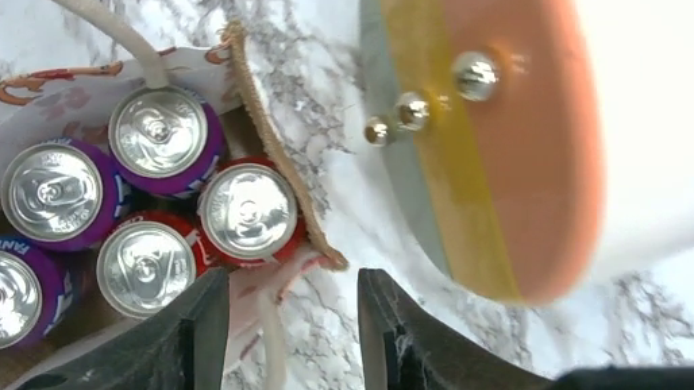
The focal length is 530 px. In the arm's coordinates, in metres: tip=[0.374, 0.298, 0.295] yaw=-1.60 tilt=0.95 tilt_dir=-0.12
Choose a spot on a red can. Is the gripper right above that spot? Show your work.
Red can: at (254, 226)
Where the gripper would land: (267, 261)
Gap right in the image ≈ -0.007 m
Gap up in the image ≈ 0.020 m
Image right, in the arm's axes = (cos(yaw), sin(yaw)) = (cos(-1.60), sin(-1.60)) = (-0.029, -1.000)
Image up, in the arm's axes = (-sin(yaw), cos(yaw)) = (1.000, -0.029)
Move = gap right * image right + gap up * image up = -0.007 * (-0.029, -1.000) + 0.020 * (1.000, -0.029) = (0.020, 0.006) m
Goal = tip + move = (0.374, 0.298) + (0.020, 0.006) = (0.394, 0.304) m
Distance to move = sqrt(0.020^2 + 0.006^2) = 0.021 m
Lined up (within 0.02 m)? 0.021 >= 0.02, so no
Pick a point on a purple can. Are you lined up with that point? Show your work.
Purple can: at (65, 195)
Where the gripper would land: (267, 261)
Gap right in the image ≈ -0.109 m
Gap up in the image ≈ 0.038 m
Image right, in the arm's axes = (cos(yaw), sin(yaw)) = (cos(-1.60), sin(-1.60)) = (-0.029, -1.000)
Image up, in the arm's axes = (-sin(yaw), cos(yaw)) = (1.000, -0.029)
Move = gap right * image right + gap up * image up = -0.109 * (-0.029, -1.000) + 0.038 * (1.000, -0.029) = (0.041, 0.108) m
Goal = tip + move = (0.374, 0.298) + (0.041, 0.108) = (0.415, 0.406) m
Distance to move = sqrt(0.041^2 + 0.108^2) = 0.116 m
Lined up (within 0.02 m)? 0.116 >= 0.02, so no
